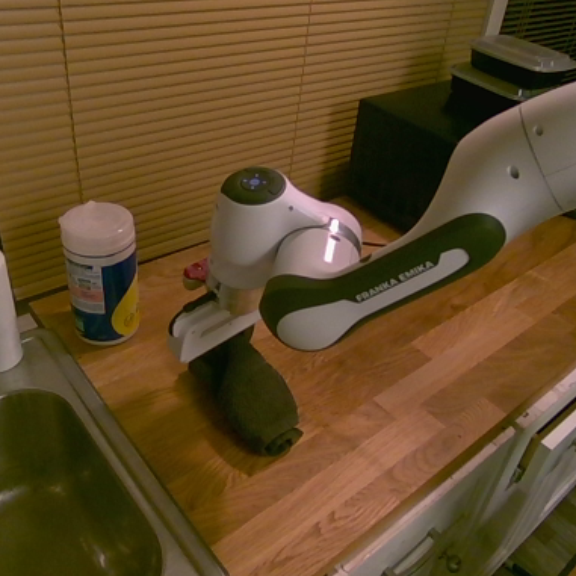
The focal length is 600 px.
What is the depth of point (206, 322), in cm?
74.6
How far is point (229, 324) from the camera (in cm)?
78.8
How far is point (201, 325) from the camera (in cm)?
74.3
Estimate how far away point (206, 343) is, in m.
0.781
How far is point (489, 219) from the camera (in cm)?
53.8
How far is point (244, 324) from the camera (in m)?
0.815
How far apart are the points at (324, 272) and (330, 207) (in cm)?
10.7
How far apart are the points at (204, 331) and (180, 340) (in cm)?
3.4
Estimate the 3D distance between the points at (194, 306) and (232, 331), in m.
0.094
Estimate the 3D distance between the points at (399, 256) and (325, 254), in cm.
9.9
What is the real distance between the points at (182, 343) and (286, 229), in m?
0.204
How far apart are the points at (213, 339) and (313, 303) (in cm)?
23.0
